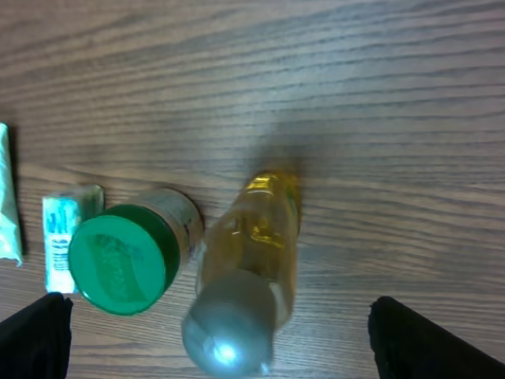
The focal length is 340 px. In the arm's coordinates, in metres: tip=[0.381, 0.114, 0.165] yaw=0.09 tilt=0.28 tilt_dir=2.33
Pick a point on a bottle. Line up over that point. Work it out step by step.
Bottle: at (242, 306)
Spot straight below the gripper: (245, 259)
Offset right in the image ≈ 0.002 m
Offset up in the image ≈ -0.007 m
Image right, in the arm's axes = (cos(yaw), sin(yaw)) = (cos(0.09), sin(0.09)) = (0.996, 0.090)
Image up, in the arm's axes = (-sin(yaw), cos(yaw)) = (-0.090, 0.996)
Move = offset right × image right + offset up × image up = 0.002 × (0.996, 0.090) + (-0.007) × (-0.090, 0.996) = (0.003, -0.007) m
Target = tip + move = (0.381, 0.114) + (0.003, -0.007) = (0.384, 0.107) m
Length of the move = √(0.003² + (-0.007)²) = 0.008 m
Lined up before the move (within 0.02 m)? 0.008 < 0.02, so yes
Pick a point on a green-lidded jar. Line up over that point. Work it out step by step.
Green-lidded jar: at (133, 245)
Spot straight below the gripper: (245, 259)
Offset right in the image ≈ -0.073 m
Offset up in the image ≈ -0.022 m, after correcting for the viewing angle (in raw pixels, the point is above the landing spot)
Image right, in the arm's axes = (cos(yaw), sin(yaw)) = (cos(0.09), sin(0.09)) = (0.996, 0.090)
Image up, in the arm's axes = (-sin(yaw), cos(yaw)) = (-0.090, 0.996)
Move = offset right × image right + offset up × image up = -0.073 × (0.996, 0.090) + (-0.022) × (-0.090, 0.996) = (-0.071, -0.028) m
Target = tip + move = (0.381, 0.114) + (-0.071, -0.028) = (0.310, 0.086) m
Length of the move = √((-0.071)² + (-0.028)²) = 0.076 m
Lined up before the move (within 0.02 m)? 0.076 ≥ 0.02, so no
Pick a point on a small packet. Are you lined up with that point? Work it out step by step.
Small packet: at (70, 205)
Spot straight below the gripper: (245, 259)
Offset right in the image ≈ -0.140 m
Offset up in the image ≈ -0.011 m, after correcting for the viewing angle (in raw pixels, the point is above the landing spot)
Image right, in the arm's axes = (cos(yaw), sin(yaw)) = (cos(0.09), sin(0.09)) = (0.996, 0.090)
Image up, in the arm's axes = (-sin(yaw), cos(yaw)) = (-0.090, 0.996)
Move = offset right × image right + offset up × image up = -0.140 × (0.996, 0.090) + (-0.011) × (-0.090, 0.996) = (-0.138, -0.024) m
Target = tip + move = (0.381, 0.114) + (-0.138, -0.024) = (0.243, 0.090) m
Length of the move = √((-0.138)² + (-0.024)²) = 0.140 m
Lined up (within 0.02 m)? 0.140 ≥ 0.02, so no
